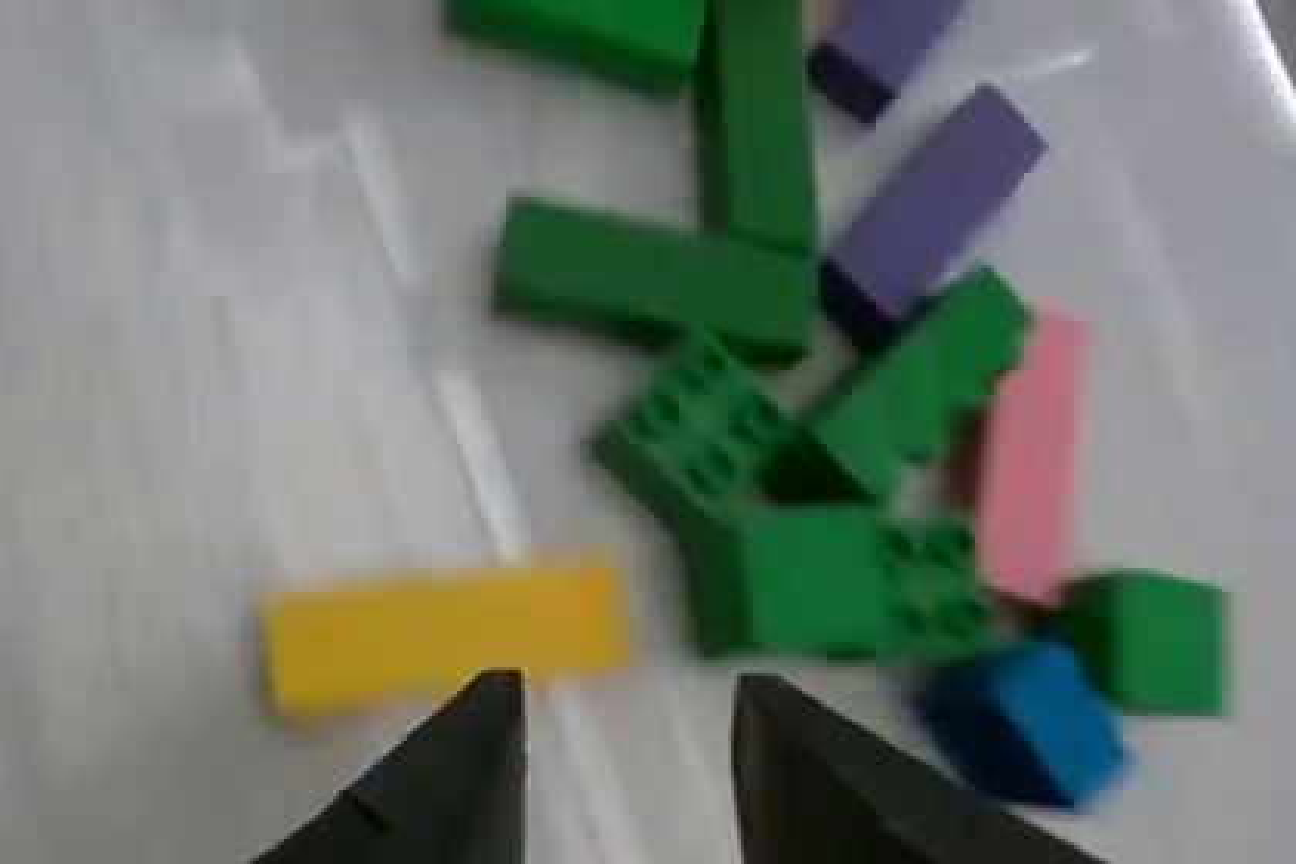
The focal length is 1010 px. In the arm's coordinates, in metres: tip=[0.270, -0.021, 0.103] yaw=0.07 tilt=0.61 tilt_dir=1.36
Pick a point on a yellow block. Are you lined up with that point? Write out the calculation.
Yellow block: at (442, 643)
Where the gripper would land if it went straight down: (482, 753)
Error right in the picture ≈ -0.011 m
Error up in the picture ≈ 0.022 m
Picture right, in the arm's axes = (cos(yaw), sin(yaw)) = (cos(0.07), sin(0.07)) = (0.998, 0.070)
Picture up, in the arm's axes = (-sin(yaw), cos(yaw)) = (-0.070, 0.998)
Move = error right × picture right + error up × picture up = -0.011 × (0.998, 0.070) + 0.022 × (-0.070, 0.998) = (-0.013, 0.021) m
New position = tip + move = (0.270, -0.021) + (-0.013, 0.021) = (0.257, 0.000) m
Distance to move = √((-0.013)² + 0.021²) = 0.025 m
Lined up (within 0.02 m)? 0.025 ≥ 0.02, so no
